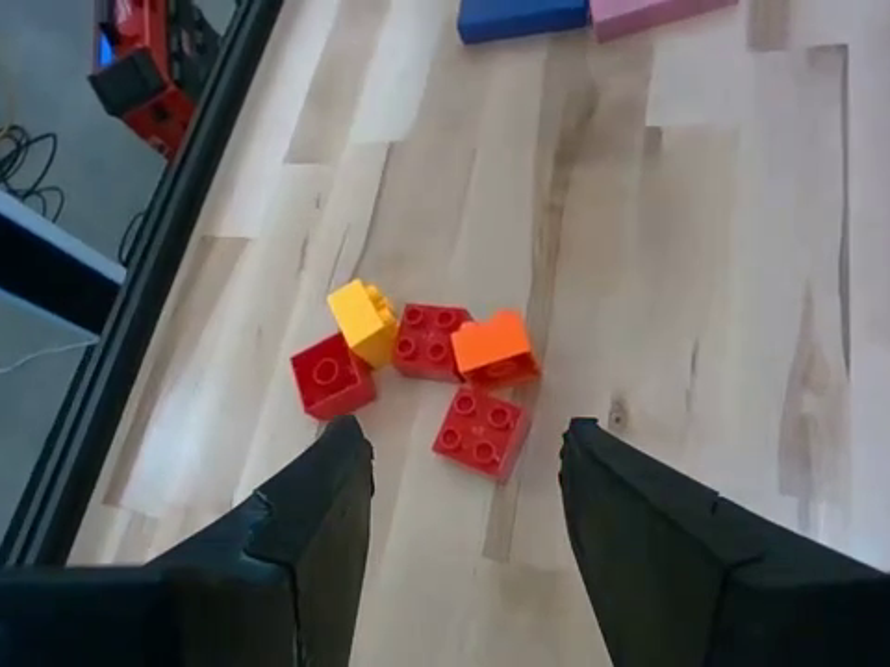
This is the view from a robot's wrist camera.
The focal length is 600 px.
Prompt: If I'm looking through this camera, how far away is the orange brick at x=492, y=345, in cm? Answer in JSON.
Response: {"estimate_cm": 25.6}

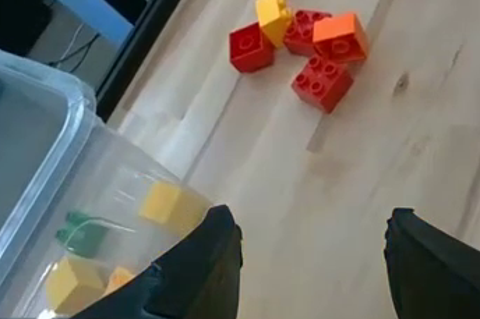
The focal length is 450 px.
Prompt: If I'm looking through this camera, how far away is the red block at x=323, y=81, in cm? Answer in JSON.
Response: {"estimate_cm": 32.9}

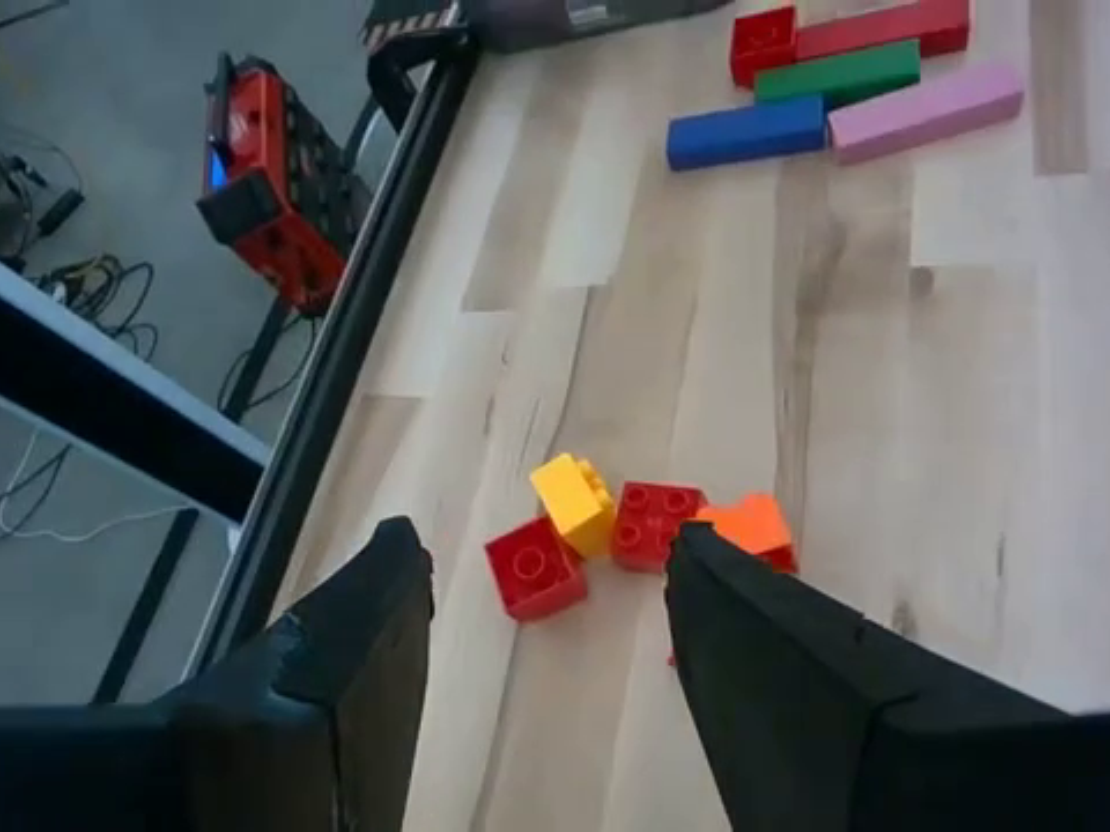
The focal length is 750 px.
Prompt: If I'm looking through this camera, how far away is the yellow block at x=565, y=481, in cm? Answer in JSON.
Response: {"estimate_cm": 30.3}

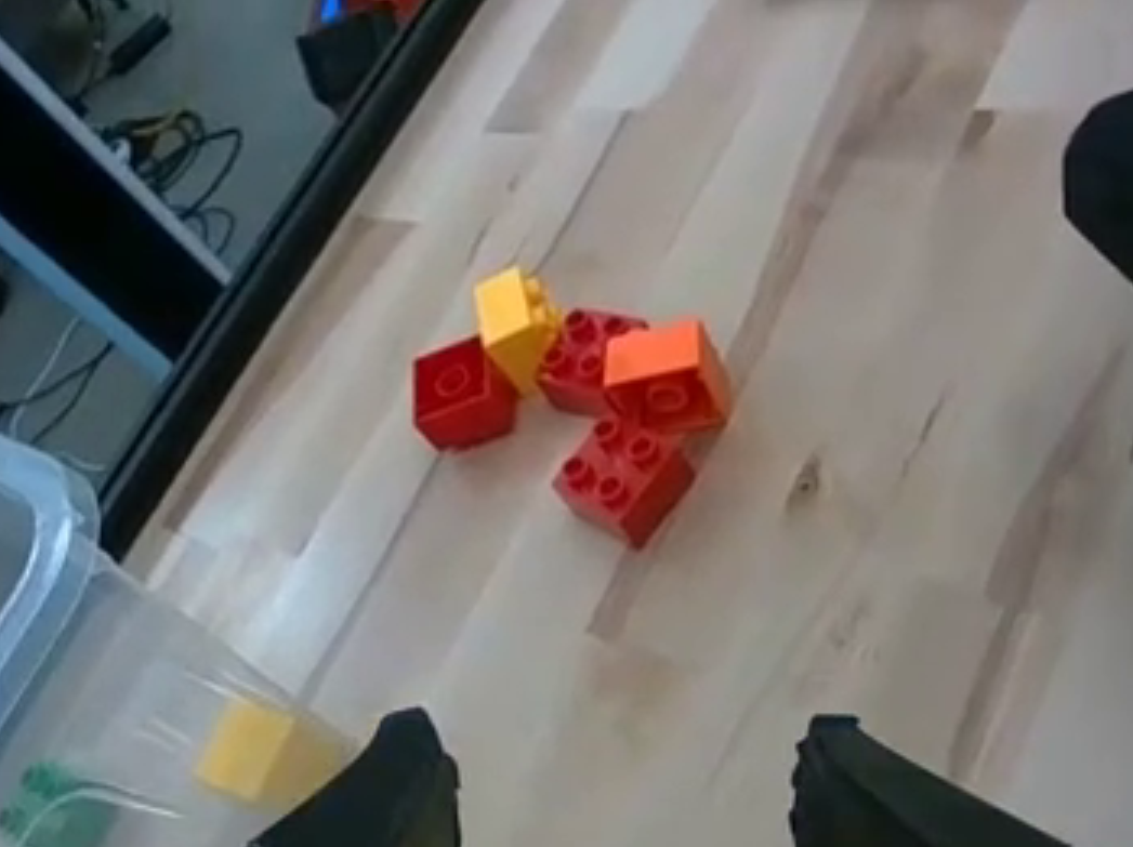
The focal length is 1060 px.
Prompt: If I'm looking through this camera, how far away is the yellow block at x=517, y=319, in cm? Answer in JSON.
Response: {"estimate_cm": 36.9}

